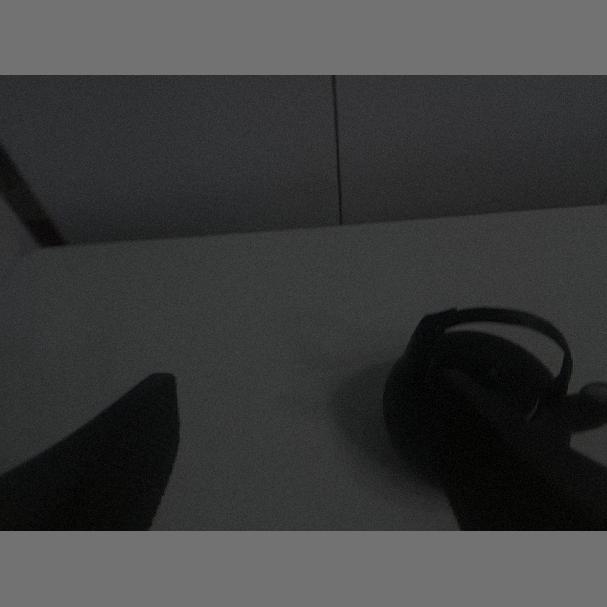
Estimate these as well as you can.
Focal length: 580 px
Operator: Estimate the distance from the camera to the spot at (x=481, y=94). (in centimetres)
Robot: 66.4cm
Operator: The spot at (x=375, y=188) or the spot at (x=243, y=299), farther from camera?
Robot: the spot at (x=375, y=188)
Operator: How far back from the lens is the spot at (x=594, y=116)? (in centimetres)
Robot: 70.3cm
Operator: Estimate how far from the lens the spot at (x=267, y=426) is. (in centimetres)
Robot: 47.0cm
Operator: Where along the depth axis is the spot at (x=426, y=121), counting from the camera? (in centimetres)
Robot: 68.7cm
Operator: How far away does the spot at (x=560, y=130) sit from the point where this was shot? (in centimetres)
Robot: 71.6cm
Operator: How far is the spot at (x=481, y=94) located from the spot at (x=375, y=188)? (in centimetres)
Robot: 17.0cm
